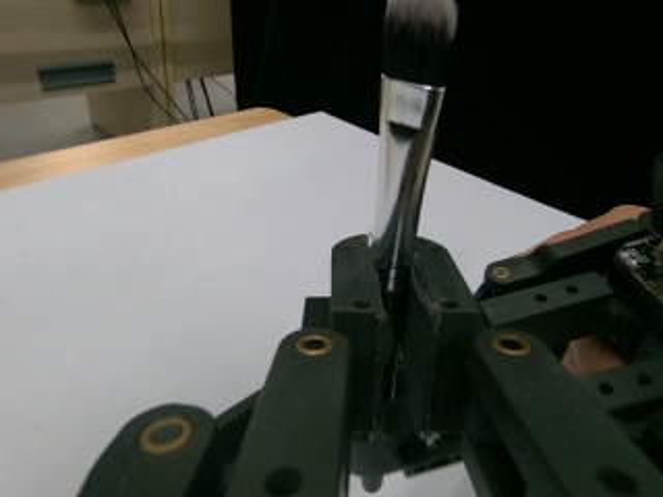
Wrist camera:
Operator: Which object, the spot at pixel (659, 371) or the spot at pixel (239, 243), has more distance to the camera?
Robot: The spot at pixel (239, 243) is the more distant one.
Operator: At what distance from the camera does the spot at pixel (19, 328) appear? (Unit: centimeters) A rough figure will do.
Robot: It's about 24 centimetres away.
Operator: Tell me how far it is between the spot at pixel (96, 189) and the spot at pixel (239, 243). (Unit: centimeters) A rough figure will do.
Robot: It's about 14 centimetres.
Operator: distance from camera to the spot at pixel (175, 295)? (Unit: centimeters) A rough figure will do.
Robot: Roughly 28 centimetres.
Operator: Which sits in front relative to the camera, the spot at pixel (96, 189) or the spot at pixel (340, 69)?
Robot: The spot at pixel (96, 189), it seems.
